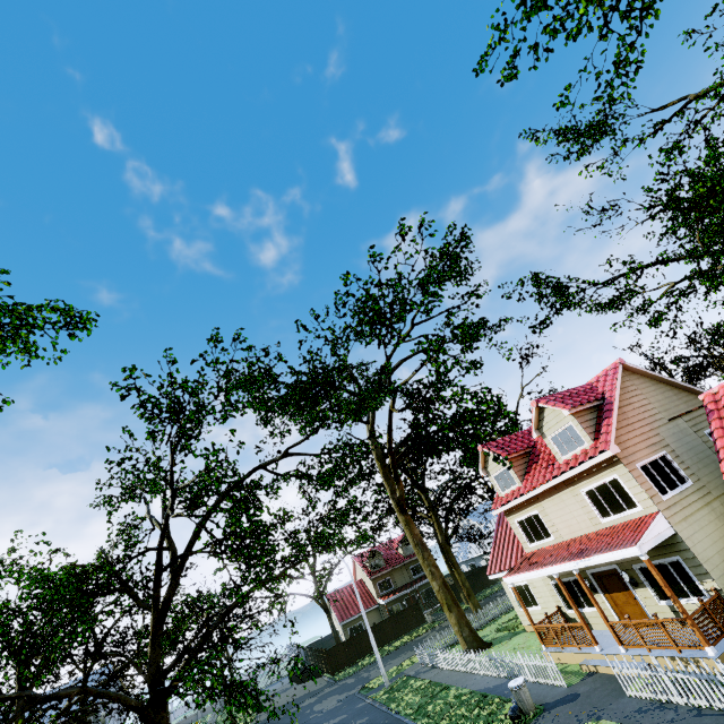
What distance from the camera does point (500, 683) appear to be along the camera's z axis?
1642 centimetres

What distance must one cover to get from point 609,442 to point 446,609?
54.0 feet

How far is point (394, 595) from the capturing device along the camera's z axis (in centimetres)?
4416

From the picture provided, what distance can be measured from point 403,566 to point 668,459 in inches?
1642

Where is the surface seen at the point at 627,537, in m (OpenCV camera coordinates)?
(9.20, 6.10, 12.55)

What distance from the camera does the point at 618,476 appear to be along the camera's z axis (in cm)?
1385

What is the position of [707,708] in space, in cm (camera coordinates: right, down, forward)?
(891, 894, 934)

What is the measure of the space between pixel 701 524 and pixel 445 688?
15071 millimetres

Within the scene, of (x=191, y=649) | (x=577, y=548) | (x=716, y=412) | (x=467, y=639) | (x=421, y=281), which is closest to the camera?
(x=191, y=649)

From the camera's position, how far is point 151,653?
408 inches

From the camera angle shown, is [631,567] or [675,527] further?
[631,567]

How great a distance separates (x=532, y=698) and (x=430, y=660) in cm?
1187

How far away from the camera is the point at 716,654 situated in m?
10.4

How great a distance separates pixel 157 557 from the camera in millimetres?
10703

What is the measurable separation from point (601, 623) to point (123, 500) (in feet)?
71.6

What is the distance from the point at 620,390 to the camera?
16.0 metres

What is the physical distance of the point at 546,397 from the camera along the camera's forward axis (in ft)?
54.3

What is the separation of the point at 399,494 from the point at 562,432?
14.3m

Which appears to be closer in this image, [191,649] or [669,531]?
[191,649]

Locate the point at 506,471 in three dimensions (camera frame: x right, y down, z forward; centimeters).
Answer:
(768, 581, 1927)

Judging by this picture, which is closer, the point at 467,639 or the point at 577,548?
the point at 577,548

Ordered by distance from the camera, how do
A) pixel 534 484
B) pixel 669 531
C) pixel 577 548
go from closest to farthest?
pixel 669 531
pixel 577 548
pixel 534 484

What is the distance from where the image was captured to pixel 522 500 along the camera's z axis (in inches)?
704
